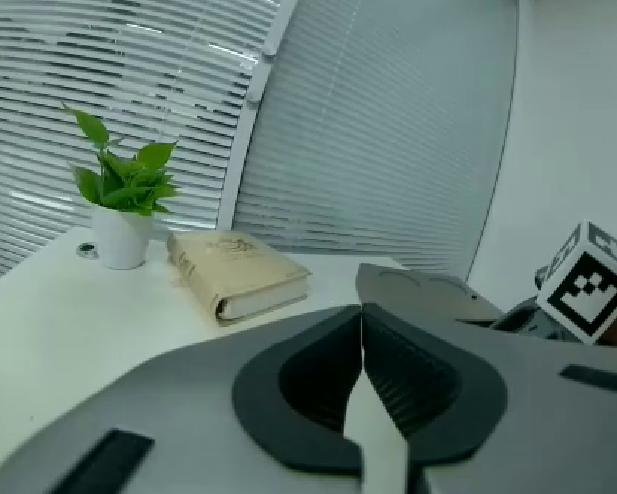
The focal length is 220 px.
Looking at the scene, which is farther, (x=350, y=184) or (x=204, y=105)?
(x=350, y=184)

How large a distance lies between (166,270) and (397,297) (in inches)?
14.56

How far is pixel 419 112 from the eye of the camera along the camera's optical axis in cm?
54.2

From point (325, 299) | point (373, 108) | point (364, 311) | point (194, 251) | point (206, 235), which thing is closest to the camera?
point (364, 311)

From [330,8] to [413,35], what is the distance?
0.282 m

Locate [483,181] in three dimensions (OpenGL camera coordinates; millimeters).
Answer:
(753, 265, -755)

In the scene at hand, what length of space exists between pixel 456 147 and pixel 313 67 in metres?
0.579

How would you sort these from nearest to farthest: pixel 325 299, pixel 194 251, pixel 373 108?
pixel 194 251 → pixel 325 299 → pixel 373 108

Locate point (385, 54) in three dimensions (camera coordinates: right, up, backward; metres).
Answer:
(0.185, 0.518, -0.444)

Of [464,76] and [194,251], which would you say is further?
[464,76]

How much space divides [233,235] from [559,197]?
4.048 ft

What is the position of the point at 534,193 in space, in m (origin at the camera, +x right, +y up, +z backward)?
(0.997, 0.200, -0.668)

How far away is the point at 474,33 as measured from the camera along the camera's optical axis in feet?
1.544

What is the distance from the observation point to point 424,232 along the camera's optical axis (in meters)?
0.721

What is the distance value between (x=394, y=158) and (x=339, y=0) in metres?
0.462

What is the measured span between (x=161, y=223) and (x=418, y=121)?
722mm

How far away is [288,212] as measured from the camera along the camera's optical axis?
540mm

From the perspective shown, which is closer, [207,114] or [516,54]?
[207,114]

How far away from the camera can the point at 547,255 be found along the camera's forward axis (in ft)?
2.134

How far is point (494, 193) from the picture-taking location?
32.07 inches

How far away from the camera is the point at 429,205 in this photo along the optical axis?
0.686 m

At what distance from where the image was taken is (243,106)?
1.321 feet

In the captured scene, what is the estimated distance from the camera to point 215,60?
1.174 feet
